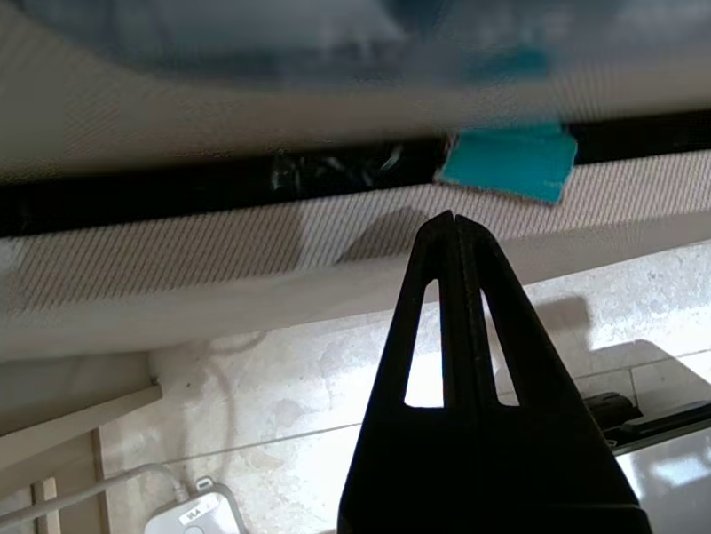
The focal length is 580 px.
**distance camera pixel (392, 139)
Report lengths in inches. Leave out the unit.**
5.3

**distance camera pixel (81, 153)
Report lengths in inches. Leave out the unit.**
4.8

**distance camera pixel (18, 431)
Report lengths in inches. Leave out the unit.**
14.4

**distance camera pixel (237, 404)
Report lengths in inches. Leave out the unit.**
28.1

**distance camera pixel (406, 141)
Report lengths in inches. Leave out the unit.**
5.3

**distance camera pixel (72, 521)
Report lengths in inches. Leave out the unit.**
24.1

